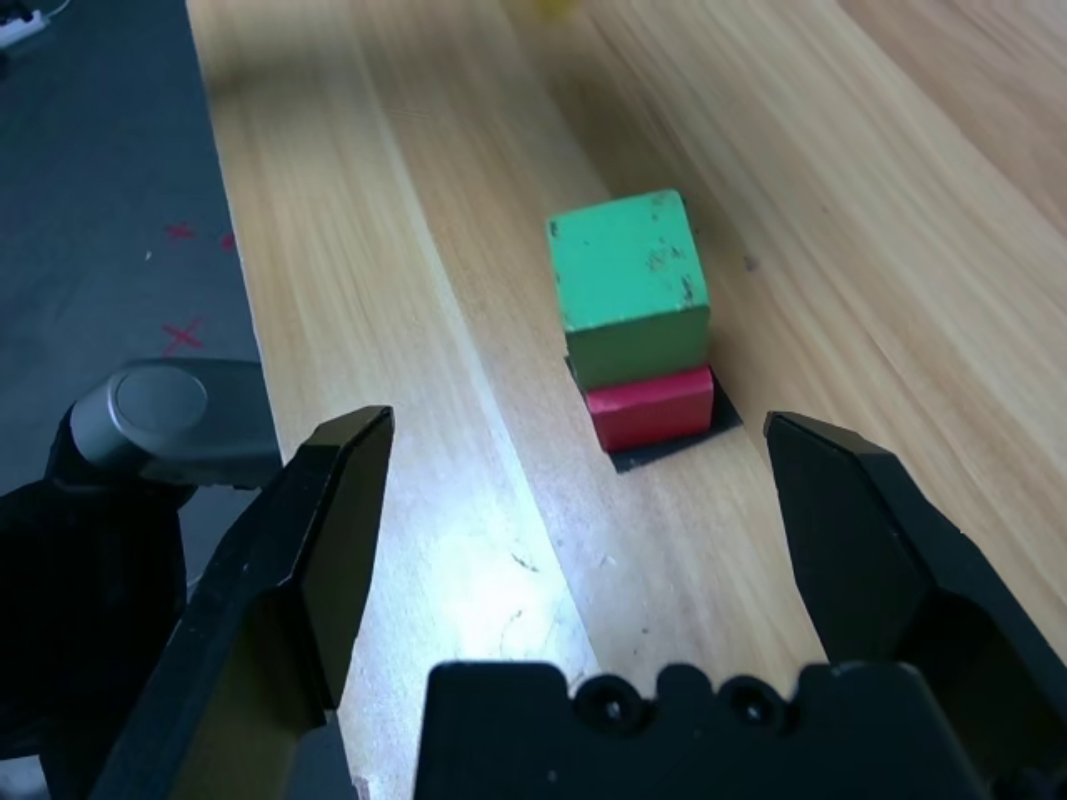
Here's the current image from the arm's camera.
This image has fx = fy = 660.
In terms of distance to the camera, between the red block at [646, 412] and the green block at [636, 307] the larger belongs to the red block.
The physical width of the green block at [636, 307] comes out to 3.9 cm.
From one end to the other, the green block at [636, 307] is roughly 5.5 cm.
